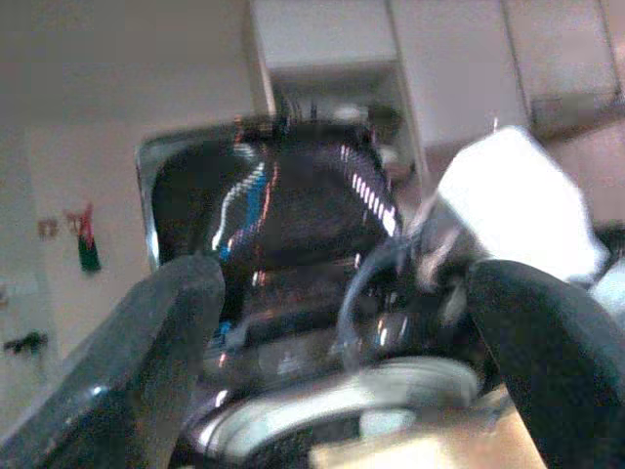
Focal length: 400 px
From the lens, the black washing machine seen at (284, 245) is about 25.8 in away.
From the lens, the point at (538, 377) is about 3.0 in away.
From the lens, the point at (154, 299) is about 2.8 in away.
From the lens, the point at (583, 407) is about 2.5 in away.
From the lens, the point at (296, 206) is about 26.5 in away.
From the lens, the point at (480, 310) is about 3.8 in away.
